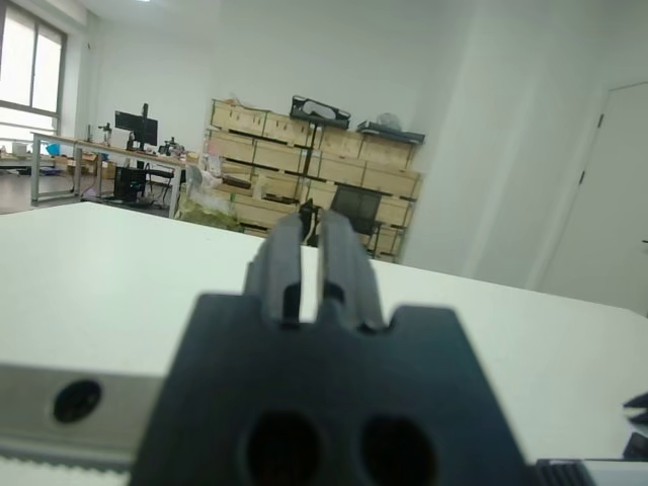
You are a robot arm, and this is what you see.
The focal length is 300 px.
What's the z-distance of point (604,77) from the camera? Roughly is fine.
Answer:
80in
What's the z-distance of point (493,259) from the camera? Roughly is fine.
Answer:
95in
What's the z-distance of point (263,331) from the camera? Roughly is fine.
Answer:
2in
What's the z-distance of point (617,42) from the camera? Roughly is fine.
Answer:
76in
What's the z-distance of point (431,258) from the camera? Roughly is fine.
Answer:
104in
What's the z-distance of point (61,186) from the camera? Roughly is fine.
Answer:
145in
